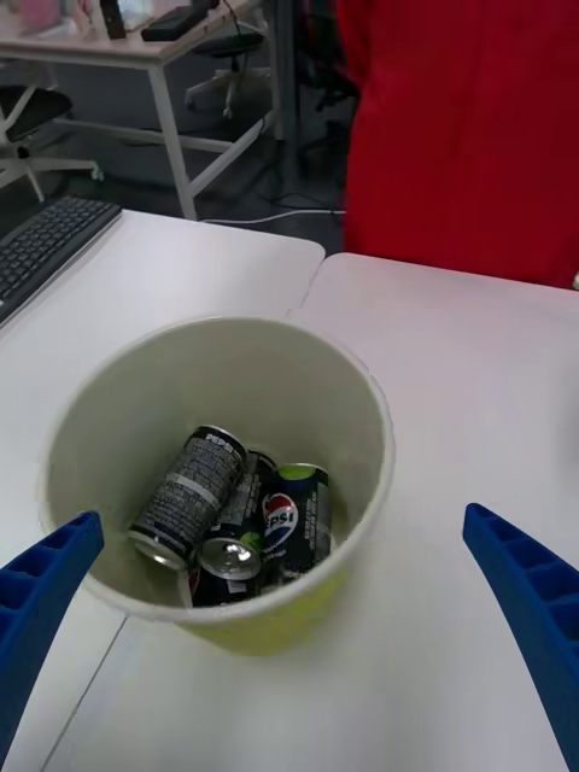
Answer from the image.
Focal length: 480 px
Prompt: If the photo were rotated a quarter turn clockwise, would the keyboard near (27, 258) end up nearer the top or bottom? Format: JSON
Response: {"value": "top"}

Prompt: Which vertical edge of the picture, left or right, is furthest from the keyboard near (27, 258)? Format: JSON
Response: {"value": "right"}

